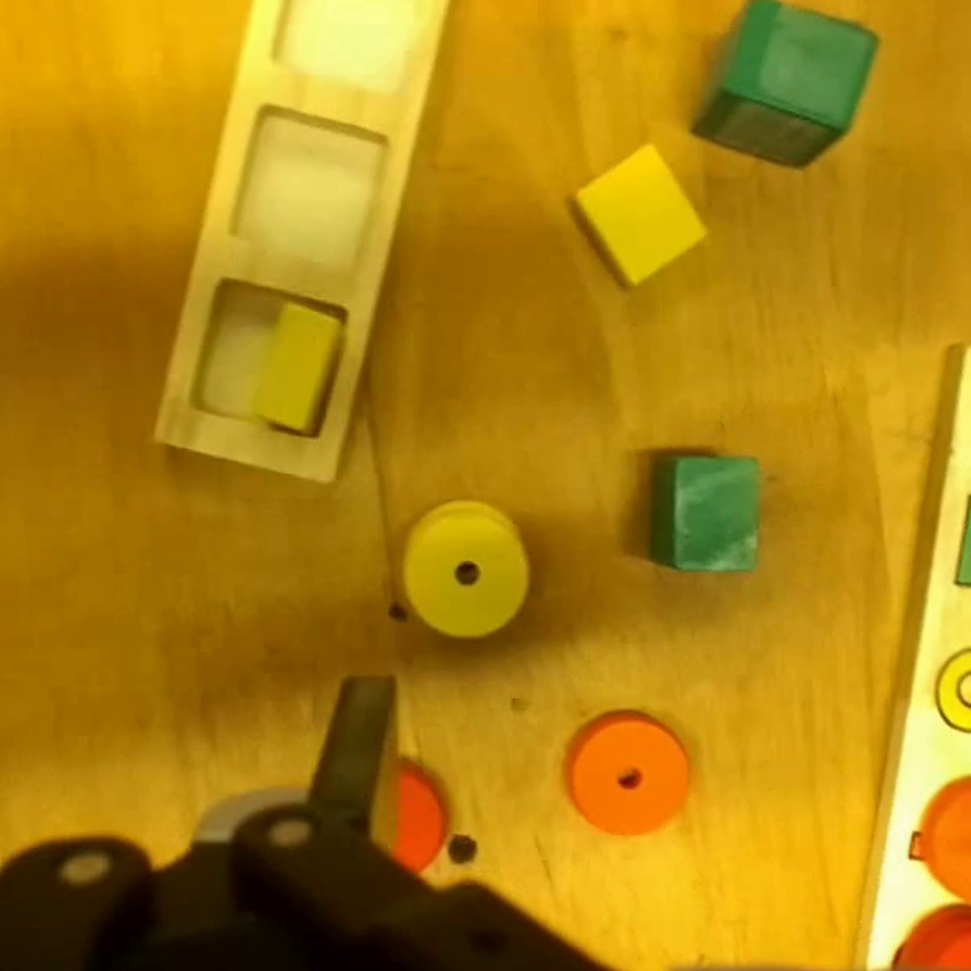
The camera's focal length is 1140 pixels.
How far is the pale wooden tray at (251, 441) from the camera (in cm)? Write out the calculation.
Real size ~ 5.4 cm
Edge pixels: (207, 200), (391, 243)
Size in the image = sqrt((391 - 207)**2 + (243 - 200)**2) = 189 px
Depth = focal length * real size / size in the image = 1140 * 5.4 / 189 = 32.6 cm
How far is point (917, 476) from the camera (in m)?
0.355
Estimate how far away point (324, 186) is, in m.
0.336
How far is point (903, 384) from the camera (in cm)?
35.3
